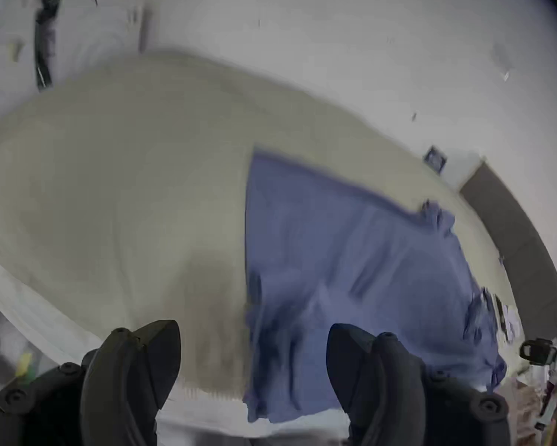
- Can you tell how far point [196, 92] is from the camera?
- 41.2 centimetres.
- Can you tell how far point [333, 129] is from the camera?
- 57.3 centimetres.
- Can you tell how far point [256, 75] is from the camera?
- 74.0 centimetres.
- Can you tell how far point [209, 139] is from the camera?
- 30.9 centimetres.
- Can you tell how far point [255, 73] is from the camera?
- 76.6 centimetres.
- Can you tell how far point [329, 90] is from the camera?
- 96.1 centimetres.
